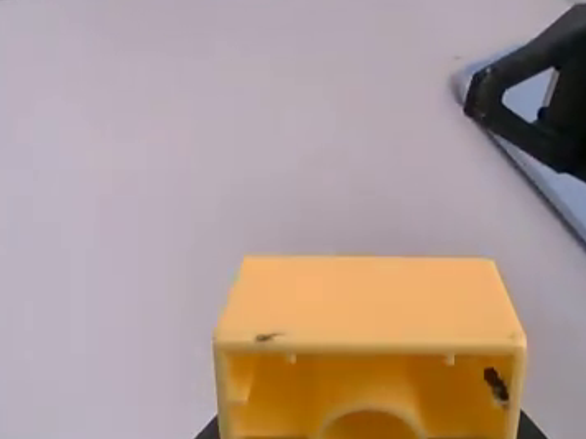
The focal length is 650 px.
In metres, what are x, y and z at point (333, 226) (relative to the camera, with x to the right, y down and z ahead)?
(0.026, 0.004, 0.409)

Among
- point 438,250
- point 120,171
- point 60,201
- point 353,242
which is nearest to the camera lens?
point 60,201

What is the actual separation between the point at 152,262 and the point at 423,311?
28.0cm

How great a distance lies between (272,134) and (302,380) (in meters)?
0.37

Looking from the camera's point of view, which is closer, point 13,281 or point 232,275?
point 13,281

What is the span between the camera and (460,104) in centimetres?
57.2

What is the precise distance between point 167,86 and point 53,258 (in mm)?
144

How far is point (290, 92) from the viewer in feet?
1.51

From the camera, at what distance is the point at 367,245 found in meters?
0.41

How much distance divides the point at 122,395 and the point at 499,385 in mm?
252

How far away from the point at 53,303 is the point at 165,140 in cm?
12.2

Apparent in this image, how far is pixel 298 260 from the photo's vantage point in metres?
0.08

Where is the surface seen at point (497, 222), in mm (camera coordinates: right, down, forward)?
(163, 3, 497)

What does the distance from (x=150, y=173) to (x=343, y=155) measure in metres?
0.14

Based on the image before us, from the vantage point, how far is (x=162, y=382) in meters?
0.30

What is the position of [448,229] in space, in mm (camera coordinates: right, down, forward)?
(114, 7, 462)

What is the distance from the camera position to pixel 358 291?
72 mm

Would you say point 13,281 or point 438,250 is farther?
point 438,250

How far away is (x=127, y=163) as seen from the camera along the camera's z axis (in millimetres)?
361

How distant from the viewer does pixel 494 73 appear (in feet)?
0.65

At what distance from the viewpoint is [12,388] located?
273mm

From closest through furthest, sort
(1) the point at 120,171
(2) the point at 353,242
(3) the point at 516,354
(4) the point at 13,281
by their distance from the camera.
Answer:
(3) the point at 516,354, (4) the point at 13,281, (1) the point at 120,171, (2) the point at 353,242

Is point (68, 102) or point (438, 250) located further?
point (438, 250)
